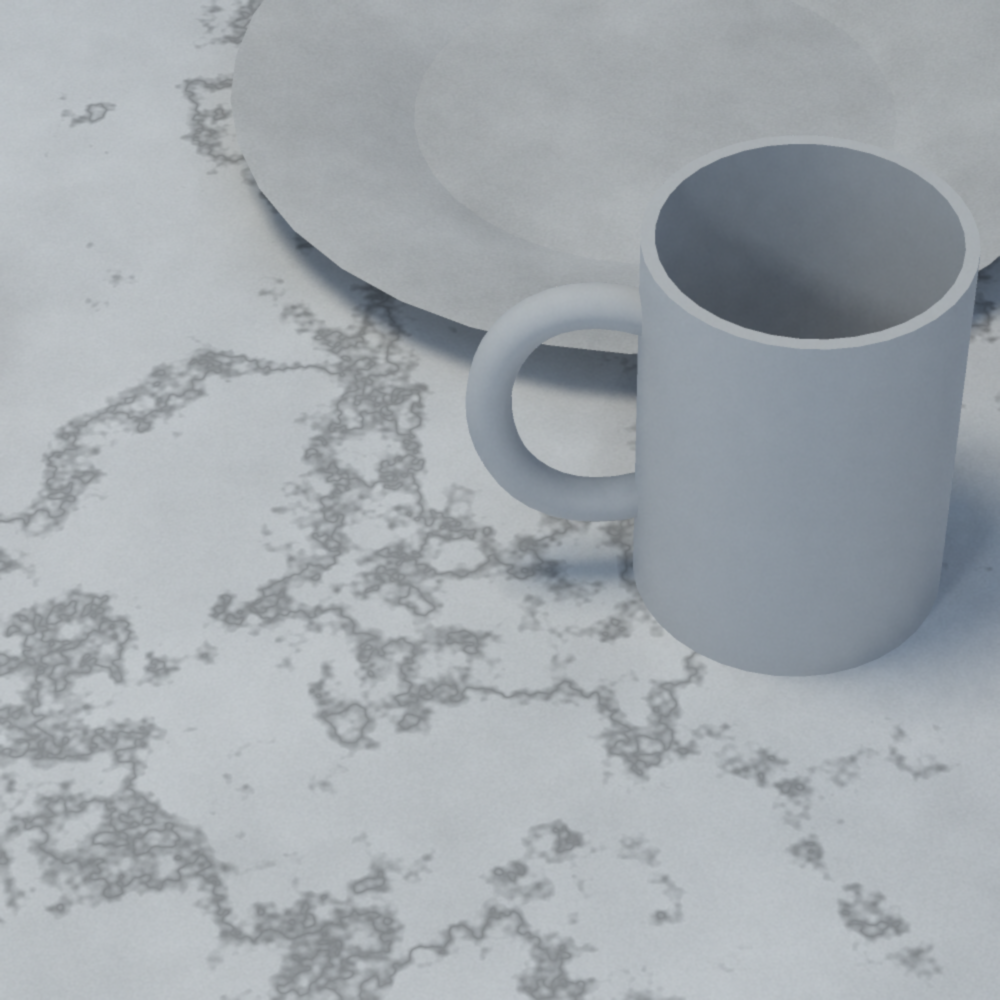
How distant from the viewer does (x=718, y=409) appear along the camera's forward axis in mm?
607

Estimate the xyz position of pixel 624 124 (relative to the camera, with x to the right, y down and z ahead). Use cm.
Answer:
(3.3, -9.9, 79.1)

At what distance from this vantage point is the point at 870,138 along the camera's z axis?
78.5cm

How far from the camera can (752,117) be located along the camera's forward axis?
792 mm

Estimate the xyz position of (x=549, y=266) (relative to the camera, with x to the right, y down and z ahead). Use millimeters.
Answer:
(12, -58, 743)

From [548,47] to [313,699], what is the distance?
241 mm

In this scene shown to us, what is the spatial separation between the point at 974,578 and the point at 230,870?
0.182 metres

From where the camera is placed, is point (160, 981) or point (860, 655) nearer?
point (160, 981)

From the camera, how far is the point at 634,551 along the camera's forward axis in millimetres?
672

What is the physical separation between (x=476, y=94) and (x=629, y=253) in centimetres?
7.8

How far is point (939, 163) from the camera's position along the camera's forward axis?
76.9 cm

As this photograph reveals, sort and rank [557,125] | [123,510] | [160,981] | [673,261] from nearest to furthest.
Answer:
[160,981]
[673,261]
[123,510]
[557,125]

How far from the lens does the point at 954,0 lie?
81.6cm

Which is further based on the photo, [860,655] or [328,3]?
[328,3]

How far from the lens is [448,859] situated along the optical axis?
61.8 cm

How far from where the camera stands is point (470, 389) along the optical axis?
636 mm

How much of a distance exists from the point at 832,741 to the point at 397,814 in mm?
94

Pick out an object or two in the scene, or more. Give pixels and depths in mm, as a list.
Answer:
- mug (764, 431): 605 mm
